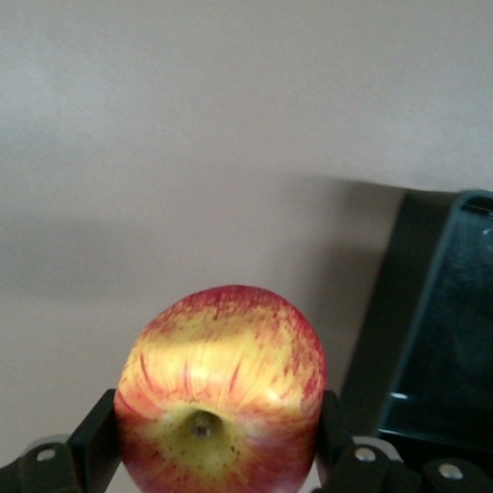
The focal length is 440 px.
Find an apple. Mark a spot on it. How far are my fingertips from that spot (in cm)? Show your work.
Where the fingertips would meet: pixel (218, 423), depth ≈ 16.4 cm
Apple: pixel (218, 394), depth ≈ 11.9 cm
Forward = object depth - fingertip depth = 11.9 - 16.4 = -4.5 cm
Right of the fingertips ≈ 0.3 cm
Down from the fingertips ≈ -2.5 cm
Total distance = sqrt(forward^2 + right^2 + down^2) = sqrt((-4.5)^2 + 0.3^2 + (-2.5)^2) = 5.2 cm
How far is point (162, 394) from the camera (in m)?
0.122
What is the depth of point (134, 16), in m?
0.314
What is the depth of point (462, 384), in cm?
39.4
